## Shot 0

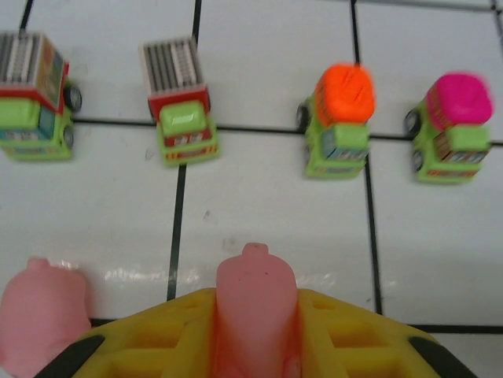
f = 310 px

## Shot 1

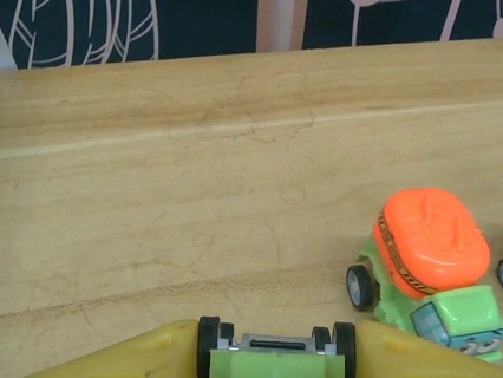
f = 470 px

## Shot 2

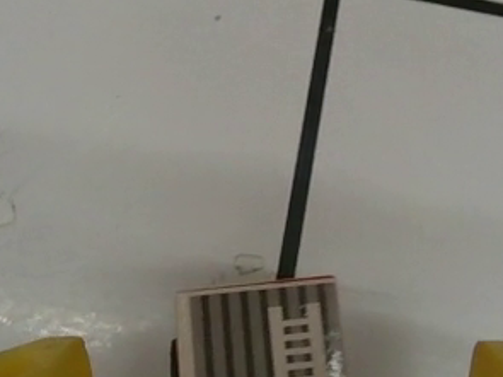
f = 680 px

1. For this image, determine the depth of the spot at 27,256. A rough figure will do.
14 cm
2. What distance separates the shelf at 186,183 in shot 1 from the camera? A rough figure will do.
18 cm
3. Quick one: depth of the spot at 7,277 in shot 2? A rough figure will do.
14 cm
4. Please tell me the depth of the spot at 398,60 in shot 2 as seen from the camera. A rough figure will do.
15 cm
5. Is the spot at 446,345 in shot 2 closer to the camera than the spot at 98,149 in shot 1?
yes
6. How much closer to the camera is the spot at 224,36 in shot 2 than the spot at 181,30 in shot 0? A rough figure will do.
3 cm
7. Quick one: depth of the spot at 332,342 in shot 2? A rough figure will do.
11 cm
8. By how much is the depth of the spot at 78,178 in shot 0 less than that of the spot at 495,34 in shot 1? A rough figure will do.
26 cm
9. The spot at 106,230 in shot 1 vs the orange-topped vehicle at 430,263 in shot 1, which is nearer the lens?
the orange-topped vehicle at 430,263 in shot 1
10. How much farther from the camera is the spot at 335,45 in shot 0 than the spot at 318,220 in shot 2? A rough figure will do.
5 cm
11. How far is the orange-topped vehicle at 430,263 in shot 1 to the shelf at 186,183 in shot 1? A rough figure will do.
9 cm
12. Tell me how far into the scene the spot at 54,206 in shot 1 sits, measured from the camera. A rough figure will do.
17 cm
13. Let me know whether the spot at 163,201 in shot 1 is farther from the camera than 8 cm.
yes
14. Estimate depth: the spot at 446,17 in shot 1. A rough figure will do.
41 cm
